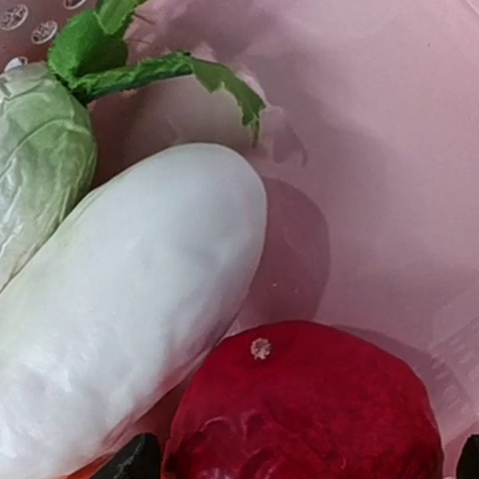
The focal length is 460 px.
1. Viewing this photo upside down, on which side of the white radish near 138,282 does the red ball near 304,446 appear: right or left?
left
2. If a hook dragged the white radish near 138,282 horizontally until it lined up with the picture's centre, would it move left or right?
right
